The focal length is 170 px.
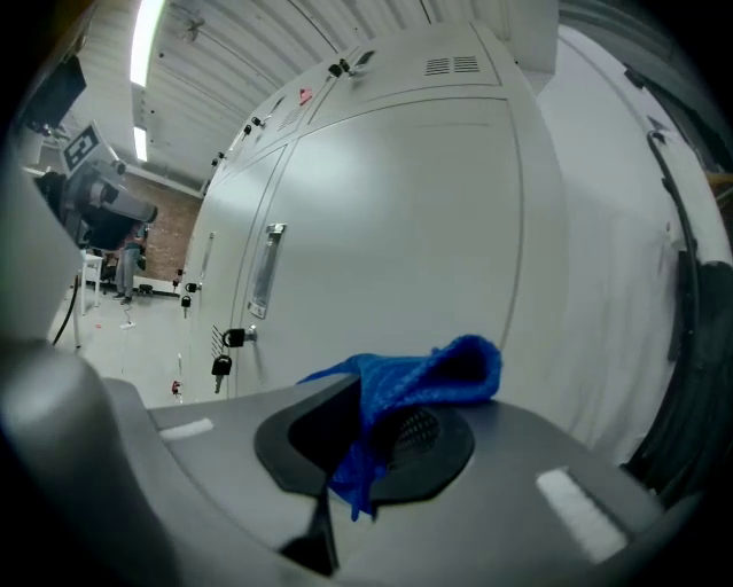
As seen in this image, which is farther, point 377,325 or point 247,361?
point 247,361

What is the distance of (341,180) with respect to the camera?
0.482 ft

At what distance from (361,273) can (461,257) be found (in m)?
0.069

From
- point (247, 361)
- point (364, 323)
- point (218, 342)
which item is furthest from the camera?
point (218, 342)

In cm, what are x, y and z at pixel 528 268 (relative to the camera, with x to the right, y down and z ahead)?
(9.4, -1.4, 7.8)

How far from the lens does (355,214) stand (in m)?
0.135

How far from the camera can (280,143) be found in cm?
22.5

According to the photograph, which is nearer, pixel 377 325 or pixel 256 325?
pixel 377 325

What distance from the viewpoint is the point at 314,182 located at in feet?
0.538

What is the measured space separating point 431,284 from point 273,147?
14.10 inches

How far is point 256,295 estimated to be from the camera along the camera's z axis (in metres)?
0.189

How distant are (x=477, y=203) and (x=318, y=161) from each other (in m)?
0.176

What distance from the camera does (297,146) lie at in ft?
0.642

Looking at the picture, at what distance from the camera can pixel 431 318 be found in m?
0.102

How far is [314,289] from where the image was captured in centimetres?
14.6

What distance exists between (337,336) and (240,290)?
17.6 centimetres

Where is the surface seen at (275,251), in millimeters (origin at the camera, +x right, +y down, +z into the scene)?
(-101, -47, 179)

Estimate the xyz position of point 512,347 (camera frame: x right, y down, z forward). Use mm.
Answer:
(83, 31, 79)

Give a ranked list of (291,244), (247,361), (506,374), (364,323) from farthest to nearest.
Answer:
(247,361)
(291,244)
(364,323)
(506,374)

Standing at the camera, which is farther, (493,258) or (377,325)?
(377,325)

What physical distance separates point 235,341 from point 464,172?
0.267 m

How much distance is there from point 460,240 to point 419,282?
0.038 m

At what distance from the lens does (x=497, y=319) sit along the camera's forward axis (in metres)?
0.085
